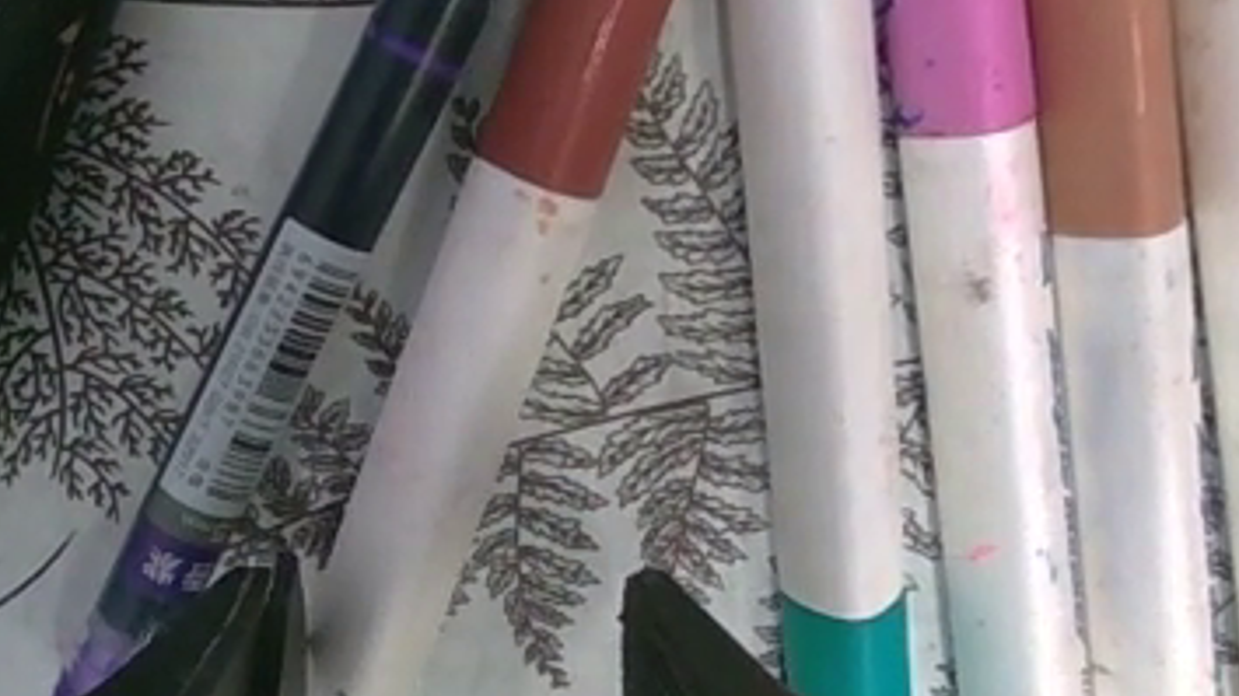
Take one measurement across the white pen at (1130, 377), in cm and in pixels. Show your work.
Actual span ≈ 1.2 cm
Edges: (1065, 383), (1194, 372)
Span in pixels = sqrt((1194 - 1065)^2 + (383 - 372)^2) = 129 px
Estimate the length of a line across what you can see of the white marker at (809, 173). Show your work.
Actual span ≈ 1.3 cm
Edges: (745, 178), (885, 169)
Span in pixels = sqrt((885 - 745)^2 + (178 - 169)^2) = 140 px
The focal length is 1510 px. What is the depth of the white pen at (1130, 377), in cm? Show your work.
Depth = focal length * actual span / span in pixels = 1510 * 1.2 / 129 = 14.0 cm
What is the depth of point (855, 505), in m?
0.144
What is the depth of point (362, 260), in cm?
14.0
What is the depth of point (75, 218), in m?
0.148
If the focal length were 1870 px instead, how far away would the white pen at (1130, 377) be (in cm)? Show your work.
Depth = focal length * actual span / span in pixels = 1870 * 1.2 / 129 = 17.4 cm
